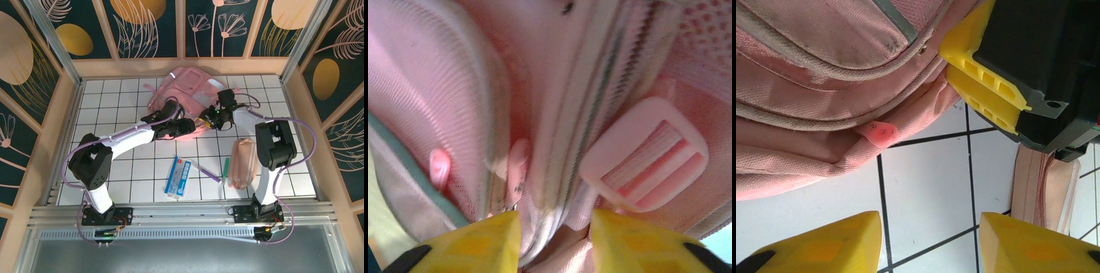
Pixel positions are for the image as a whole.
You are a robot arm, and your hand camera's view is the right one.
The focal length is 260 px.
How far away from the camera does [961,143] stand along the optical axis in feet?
0.835

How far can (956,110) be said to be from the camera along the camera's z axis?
0.817 feet

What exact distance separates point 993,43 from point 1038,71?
26 millimetres

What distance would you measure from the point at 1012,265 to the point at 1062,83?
0.275 ft

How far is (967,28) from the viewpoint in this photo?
134 mm

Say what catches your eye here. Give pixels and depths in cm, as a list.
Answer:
- pink strap (1044, 181): 28.9 cm

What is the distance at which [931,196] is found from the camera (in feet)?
0.771

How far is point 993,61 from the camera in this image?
119 millimetres

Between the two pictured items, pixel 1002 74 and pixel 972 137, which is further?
pixel 972 137

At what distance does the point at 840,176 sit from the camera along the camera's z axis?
188 millimetres

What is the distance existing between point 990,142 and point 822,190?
0.178 meters

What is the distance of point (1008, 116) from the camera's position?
0.167 m

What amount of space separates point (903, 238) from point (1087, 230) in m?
0.370

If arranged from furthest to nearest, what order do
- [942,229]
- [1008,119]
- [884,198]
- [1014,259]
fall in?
[942,229] > [884,198] > [1008,119] > [1014,259]

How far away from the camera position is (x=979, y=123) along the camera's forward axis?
0.879 feet

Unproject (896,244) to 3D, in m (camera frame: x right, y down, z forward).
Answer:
(-0.018, 0.090, 0.216)

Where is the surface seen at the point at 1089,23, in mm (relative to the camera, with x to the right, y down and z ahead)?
(81, -53, 116)

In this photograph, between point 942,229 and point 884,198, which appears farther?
point 942,229
